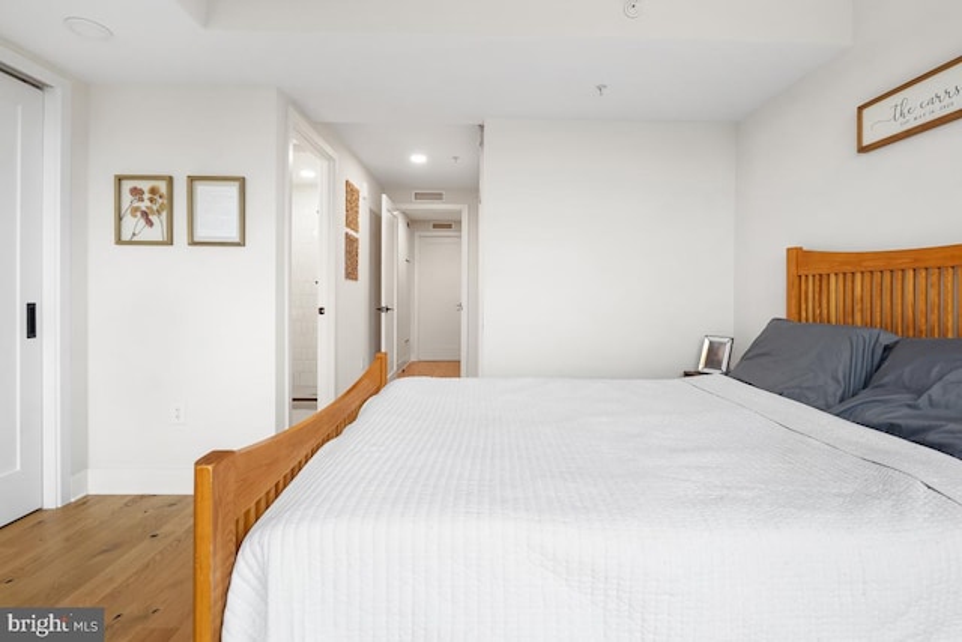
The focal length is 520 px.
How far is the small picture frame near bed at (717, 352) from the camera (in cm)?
327.1
